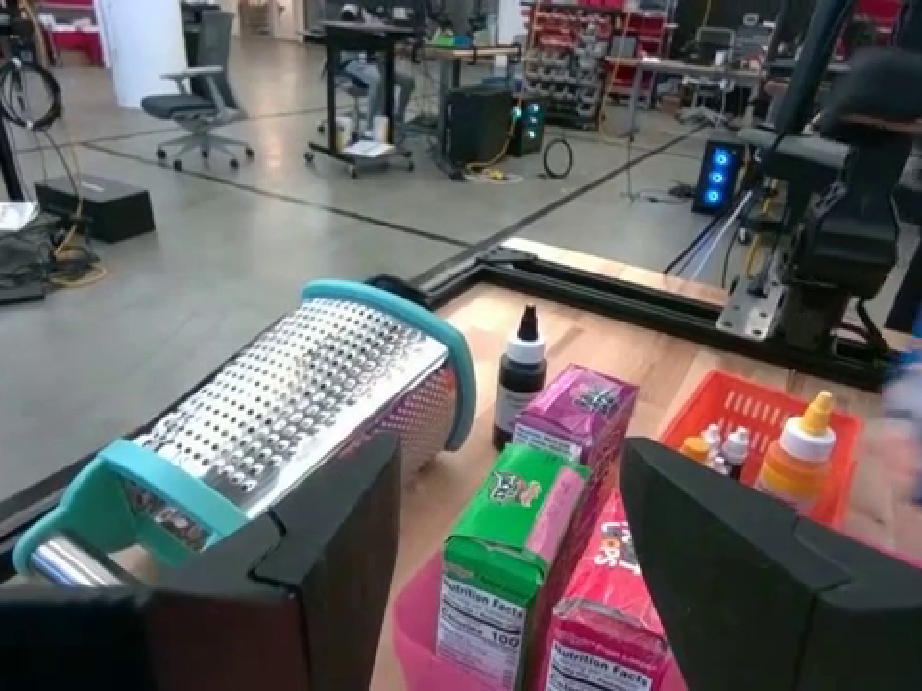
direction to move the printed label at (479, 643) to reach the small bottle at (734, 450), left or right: right
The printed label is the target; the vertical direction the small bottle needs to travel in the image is down.
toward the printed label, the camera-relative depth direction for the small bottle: closer
